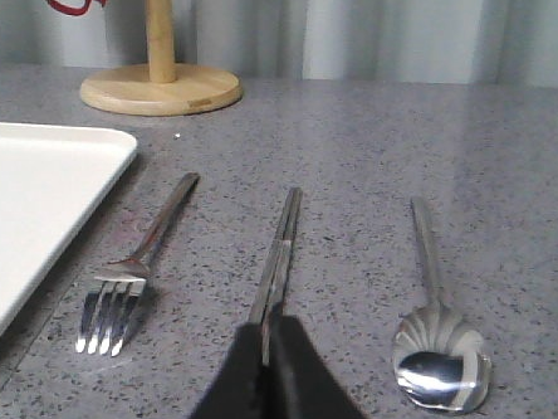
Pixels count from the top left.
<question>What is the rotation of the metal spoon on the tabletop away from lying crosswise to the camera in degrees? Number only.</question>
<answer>80</answer>
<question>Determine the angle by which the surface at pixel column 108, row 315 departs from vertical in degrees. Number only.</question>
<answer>62</answer>
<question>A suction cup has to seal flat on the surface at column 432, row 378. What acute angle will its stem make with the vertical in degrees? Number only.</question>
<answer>11</answer>
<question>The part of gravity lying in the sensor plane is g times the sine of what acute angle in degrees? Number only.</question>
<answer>64</answer>
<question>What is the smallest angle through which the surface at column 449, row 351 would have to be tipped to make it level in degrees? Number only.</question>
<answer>11</answer>
